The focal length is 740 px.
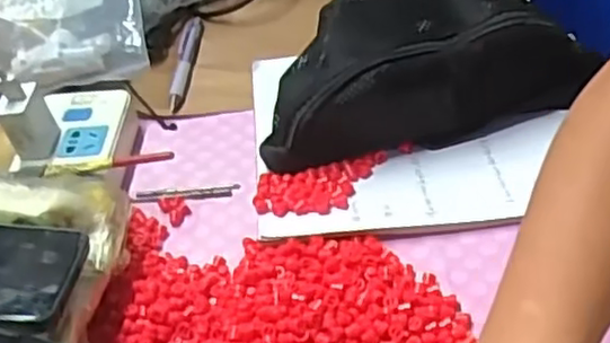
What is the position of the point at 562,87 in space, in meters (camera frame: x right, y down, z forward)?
(0.209, -0.068, 0.588)

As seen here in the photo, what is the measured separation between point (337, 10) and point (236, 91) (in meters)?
0.140

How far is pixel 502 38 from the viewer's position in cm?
55.9

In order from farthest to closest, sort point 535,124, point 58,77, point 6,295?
point 58,77 → point 535,124 → point 6,295

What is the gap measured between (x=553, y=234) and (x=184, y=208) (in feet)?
1.083

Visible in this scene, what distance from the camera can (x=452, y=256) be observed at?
1.685ft

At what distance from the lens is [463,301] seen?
19.18 inches

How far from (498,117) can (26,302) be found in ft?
1.232

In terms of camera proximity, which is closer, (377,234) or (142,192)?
(377,234)

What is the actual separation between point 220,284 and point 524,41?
29.4cm

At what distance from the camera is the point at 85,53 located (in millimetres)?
688

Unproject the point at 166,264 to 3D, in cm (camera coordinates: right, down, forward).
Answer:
(-9.8, 6.6, 53.1)

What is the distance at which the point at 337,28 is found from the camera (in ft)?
1.921

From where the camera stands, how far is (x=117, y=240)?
50.5cm

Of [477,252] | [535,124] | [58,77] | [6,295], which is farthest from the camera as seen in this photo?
[58,77]

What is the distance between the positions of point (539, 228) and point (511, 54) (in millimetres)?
267

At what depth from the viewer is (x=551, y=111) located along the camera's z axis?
0.604m

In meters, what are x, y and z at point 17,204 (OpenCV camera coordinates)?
(-0.187, 0.021, 0.493)

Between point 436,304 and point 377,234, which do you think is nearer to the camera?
point 436,304

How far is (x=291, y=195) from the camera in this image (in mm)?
556

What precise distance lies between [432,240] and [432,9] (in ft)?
0.712

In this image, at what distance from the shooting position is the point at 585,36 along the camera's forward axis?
1765 mm

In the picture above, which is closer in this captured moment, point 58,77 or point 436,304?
point 436,304
